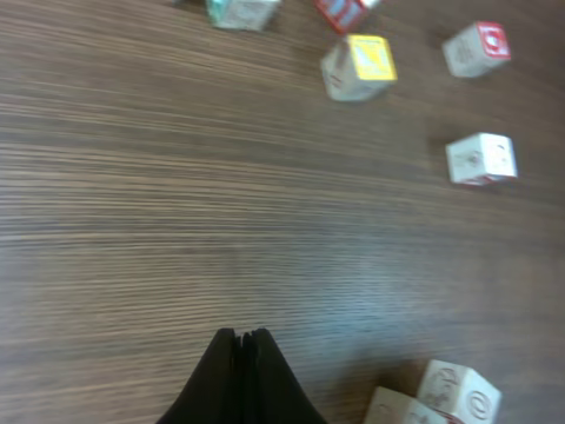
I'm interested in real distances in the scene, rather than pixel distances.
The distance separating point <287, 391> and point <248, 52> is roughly 21.9 cm.
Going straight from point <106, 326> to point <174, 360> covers 3.7 cm.
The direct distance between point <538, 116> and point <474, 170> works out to 14.5 cm.
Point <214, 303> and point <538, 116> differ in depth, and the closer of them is point <214, 303>.
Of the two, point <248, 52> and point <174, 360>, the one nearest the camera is point <174, 360>.
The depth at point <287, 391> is 6.3 cm.
